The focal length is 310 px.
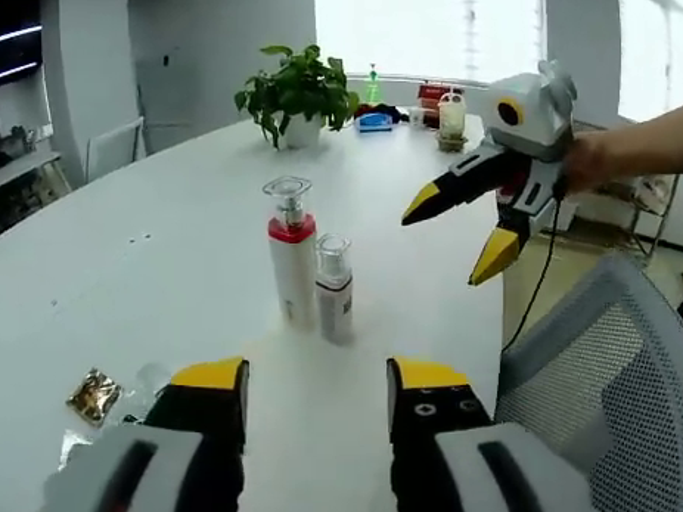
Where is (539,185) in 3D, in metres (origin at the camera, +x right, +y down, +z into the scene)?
(0.170, -0.054, 0.222)

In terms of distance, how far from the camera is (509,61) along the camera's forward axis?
1.692 meters

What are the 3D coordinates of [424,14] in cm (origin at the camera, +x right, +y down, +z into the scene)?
(65.3, -173.7, 171.8)

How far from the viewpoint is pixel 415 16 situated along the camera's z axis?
1.754 metres

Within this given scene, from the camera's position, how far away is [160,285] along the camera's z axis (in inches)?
15.96

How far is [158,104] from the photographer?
2880 mm

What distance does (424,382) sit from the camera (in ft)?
0.313

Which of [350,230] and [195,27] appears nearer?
[350,230]

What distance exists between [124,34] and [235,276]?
118.96 inches

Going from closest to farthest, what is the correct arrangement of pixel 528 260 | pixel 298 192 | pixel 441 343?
pixel 298 192 < pixel 441 343 < pixel 528 260

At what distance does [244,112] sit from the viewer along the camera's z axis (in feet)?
8.596

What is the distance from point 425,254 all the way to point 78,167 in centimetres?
289.6

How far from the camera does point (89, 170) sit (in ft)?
2.713

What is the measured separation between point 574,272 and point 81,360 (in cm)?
230.4

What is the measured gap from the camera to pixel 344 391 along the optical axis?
11.20 inches

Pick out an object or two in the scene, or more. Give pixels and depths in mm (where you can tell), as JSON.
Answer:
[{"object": "mesh chair", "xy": [624, 382]}, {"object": "gold packet", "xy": [95, 393], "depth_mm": 240}, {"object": "potted plant", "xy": [297, 92], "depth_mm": 804}, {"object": "tall bottle", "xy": [288, 254], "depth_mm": 289}, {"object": "short bottle", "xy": [334, 285], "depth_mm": 282}]

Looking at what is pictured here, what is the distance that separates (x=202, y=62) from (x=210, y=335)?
314.4cm

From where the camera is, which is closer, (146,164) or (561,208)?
(146,164)
